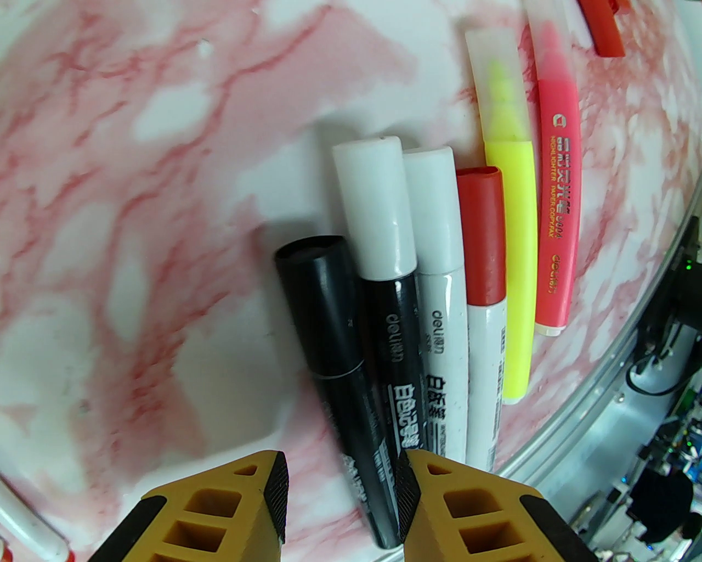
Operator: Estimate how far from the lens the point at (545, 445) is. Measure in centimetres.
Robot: 19 cm
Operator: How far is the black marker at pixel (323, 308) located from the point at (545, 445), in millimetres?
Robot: 199 mm
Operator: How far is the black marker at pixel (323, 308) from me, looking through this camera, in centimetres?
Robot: 8 cm
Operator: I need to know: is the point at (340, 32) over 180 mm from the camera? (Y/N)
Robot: N
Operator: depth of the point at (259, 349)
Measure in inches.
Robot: 4 in
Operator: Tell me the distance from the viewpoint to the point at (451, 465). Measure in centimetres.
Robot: 8 cm
